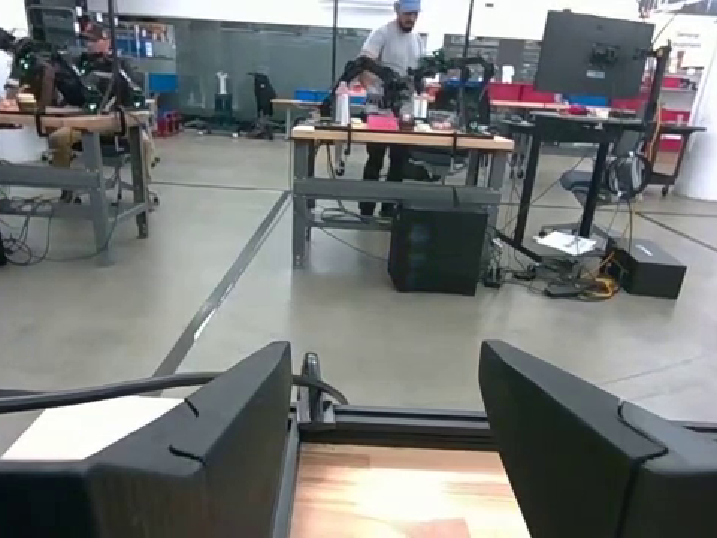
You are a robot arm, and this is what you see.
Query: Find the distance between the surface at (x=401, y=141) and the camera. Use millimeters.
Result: 2322 mm
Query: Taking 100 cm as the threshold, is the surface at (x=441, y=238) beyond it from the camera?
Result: yes
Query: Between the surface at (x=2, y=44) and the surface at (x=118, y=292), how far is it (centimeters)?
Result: 165.1 cm
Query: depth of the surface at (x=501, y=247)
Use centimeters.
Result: 331.3 cm
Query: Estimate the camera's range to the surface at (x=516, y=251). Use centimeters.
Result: 331.3 cm
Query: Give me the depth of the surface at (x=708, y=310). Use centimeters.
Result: 271.5 cm
